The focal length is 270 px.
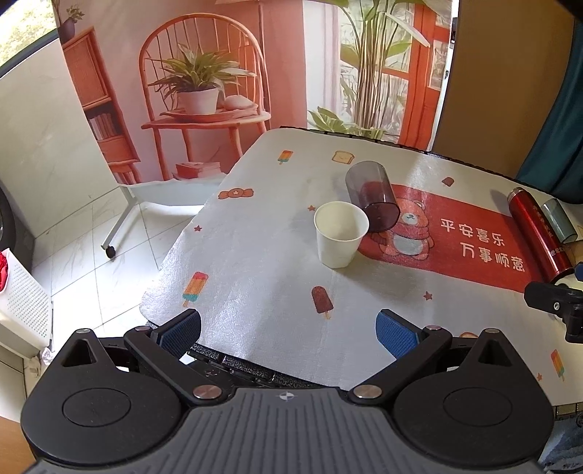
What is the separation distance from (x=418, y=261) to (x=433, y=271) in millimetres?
27

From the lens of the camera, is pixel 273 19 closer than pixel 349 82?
Yes

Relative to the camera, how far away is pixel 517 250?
0.354 metres

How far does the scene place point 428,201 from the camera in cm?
43.4

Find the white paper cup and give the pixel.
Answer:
(341, 239)

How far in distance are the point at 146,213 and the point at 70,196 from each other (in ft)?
1.975

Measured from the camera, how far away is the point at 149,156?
2.988ft

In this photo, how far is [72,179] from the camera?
115.7 centimetres

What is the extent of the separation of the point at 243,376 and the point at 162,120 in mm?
859

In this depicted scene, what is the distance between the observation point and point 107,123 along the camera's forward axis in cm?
78.2

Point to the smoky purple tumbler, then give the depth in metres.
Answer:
(372, 197), 0.355 metres

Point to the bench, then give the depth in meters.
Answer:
(255, 291), 0.338 meters

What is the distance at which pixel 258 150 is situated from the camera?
0.556m

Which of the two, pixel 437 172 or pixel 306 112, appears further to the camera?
pixel 306 112

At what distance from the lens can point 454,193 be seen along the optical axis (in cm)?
44.8

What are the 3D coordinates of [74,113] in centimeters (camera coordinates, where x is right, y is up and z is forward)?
(-107.2, 67.1, 91.9)

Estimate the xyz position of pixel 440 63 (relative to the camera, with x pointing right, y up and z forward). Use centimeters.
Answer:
(40.8, 49.1, 52.0)

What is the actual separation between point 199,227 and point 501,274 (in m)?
0.486

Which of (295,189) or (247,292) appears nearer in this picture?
(247,292)

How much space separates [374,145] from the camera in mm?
552
